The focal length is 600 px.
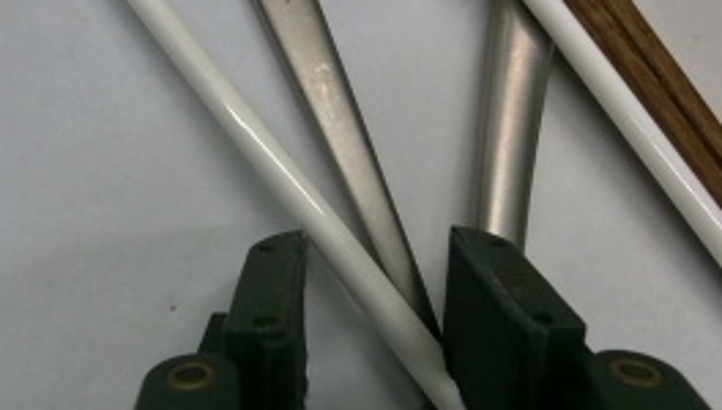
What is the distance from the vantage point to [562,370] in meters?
0.069

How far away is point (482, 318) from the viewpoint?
80 mm

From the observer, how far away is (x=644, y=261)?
135 mm

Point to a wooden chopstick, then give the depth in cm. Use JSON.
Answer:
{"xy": [704, 143], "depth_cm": 13.2}

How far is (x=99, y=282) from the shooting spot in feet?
0.330

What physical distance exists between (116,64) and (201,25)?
0.018m

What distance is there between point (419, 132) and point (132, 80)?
0.186ft

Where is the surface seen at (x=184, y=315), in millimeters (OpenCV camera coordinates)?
(-32, 20, 104)

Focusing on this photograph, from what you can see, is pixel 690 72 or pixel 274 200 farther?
pixel 690 72

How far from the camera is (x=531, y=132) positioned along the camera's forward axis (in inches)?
5.02

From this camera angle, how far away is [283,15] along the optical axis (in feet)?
0.390

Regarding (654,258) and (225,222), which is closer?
(225,222)

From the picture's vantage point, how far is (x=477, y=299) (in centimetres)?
8.2

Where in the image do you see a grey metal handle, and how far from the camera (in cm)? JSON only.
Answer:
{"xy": [512, 116], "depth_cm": 12.6}

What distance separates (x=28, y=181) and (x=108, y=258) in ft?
0.062

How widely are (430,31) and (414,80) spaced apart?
1.2cm

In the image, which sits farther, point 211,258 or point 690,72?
point 690,72

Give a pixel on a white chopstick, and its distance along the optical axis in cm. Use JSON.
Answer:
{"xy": [296, 198], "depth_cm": 10.5}

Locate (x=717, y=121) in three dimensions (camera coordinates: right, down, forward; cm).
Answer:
(7.8, -1.8, 13.5)

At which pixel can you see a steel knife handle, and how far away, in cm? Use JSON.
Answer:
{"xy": [318, 61], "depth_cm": 11.9}

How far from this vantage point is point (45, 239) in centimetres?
9.9
